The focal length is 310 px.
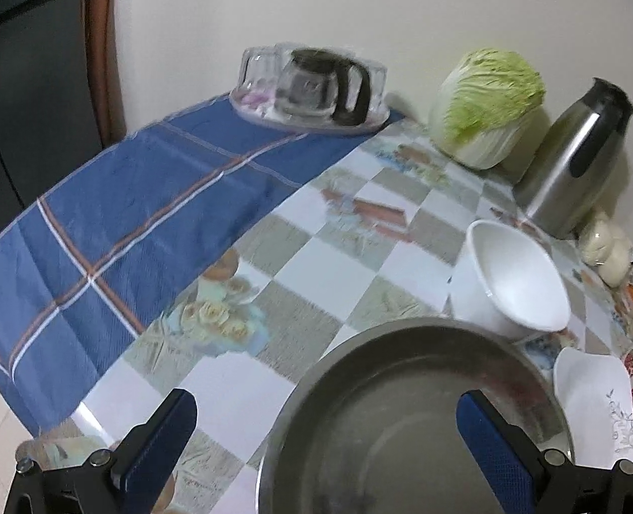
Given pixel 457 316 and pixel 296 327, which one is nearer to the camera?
pixel 296 327

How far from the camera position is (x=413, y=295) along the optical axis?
0.25 metres

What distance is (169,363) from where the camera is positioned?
0.18 metres

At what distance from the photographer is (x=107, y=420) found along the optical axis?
14.7cm

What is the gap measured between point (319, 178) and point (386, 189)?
0.260ft

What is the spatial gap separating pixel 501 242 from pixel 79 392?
1.215ft

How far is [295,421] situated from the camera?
146mm

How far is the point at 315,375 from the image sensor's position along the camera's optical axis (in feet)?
0.54

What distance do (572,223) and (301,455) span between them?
19.80 inches

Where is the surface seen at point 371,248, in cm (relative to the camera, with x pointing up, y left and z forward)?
(0.8, -5.1, 28.2)

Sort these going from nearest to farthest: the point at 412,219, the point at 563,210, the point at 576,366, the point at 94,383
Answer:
the point at 94,383 → the point at 576,366 → the point at 412,219 → the point at 563,210

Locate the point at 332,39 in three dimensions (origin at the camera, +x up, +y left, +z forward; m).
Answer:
(0.456, -0.028, 0.524)

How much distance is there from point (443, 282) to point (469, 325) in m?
0.07

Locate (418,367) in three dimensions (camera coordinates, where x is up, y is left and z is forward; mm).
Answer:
(-77, -73, 201)

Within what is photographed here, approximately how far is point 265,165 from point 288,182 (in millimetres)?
42

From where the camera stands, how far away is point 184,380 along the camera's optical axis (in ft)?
0.58

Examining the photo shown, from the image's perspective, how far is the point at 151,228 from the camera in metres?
0.26

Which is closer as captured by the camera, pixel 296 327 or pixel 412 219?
pixel 296 327

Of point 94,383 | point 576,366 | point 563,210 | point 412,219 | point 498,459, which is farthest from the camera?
point 563,210

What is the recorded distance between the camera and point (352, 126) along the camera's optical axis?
424mm

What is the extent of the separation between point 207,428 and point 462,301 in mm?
210

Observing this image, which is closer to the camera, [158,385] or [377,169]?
[158,385]

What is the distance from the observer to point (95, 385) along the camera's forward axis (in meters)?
0.16
